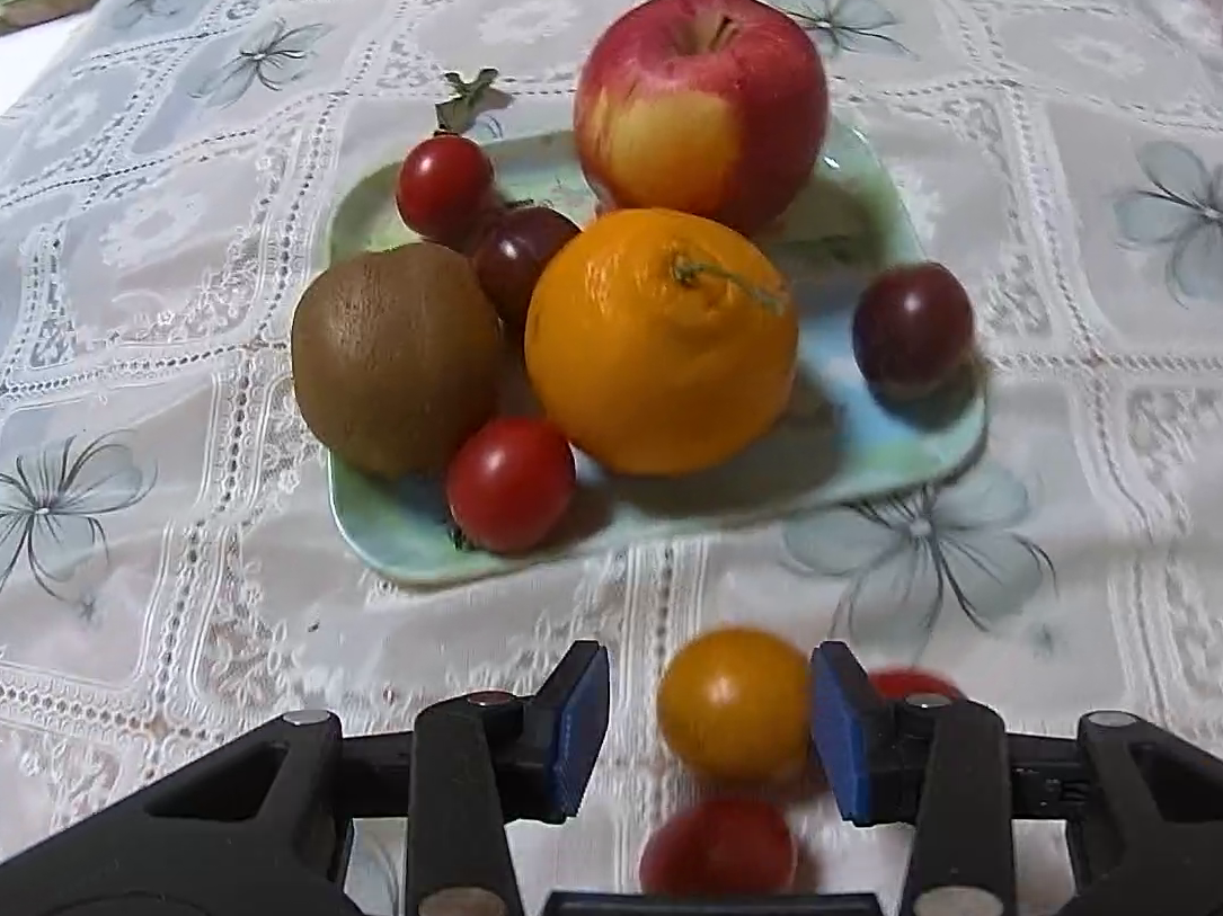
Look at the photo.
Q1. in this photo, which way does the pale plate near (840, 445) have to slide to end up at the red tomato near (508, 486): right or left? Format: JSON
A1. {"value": "left"}

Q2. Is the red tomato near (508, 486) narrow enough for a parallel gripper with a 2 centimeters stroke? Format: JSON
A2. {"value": false}

